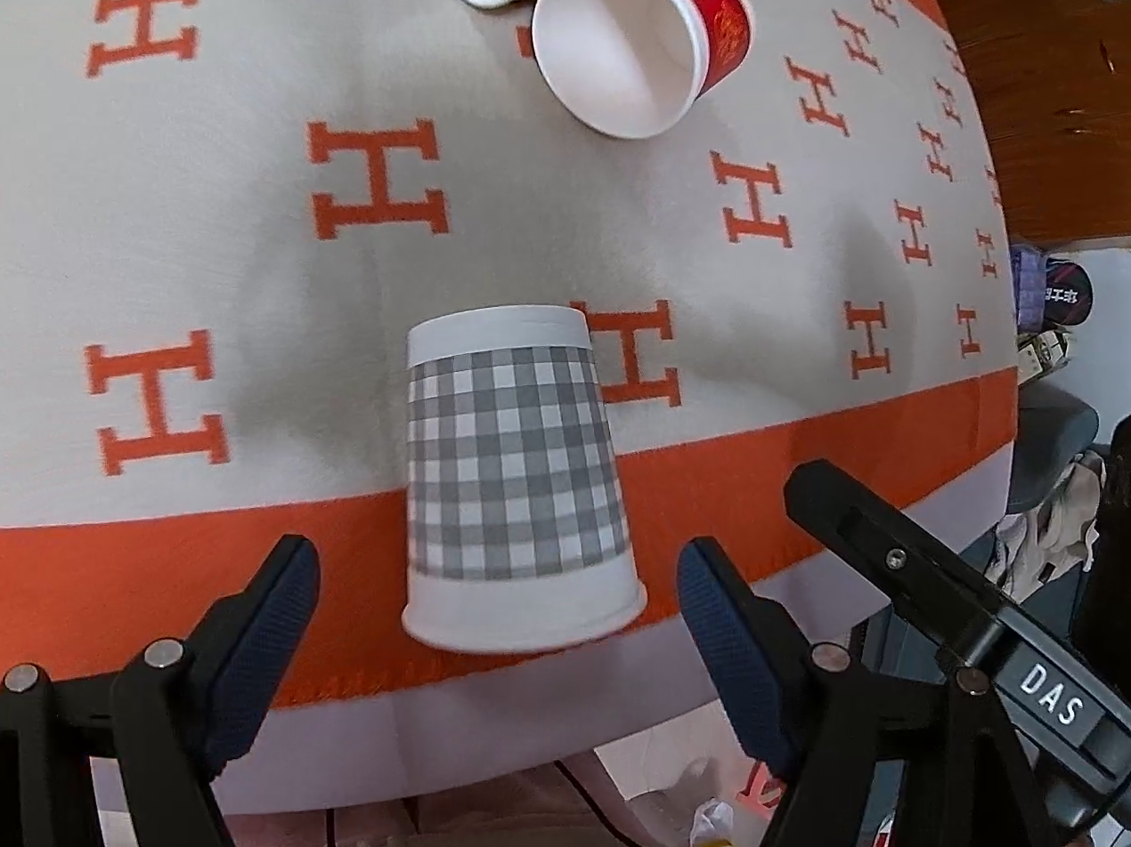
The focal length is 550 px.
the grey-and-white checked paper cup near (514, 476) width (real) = 0.058m.
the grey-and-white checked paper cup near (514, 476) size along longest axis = 0.089m.
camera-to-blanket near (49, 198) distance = 0.138m.
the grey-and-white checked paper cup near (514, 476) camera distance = 0.133m.
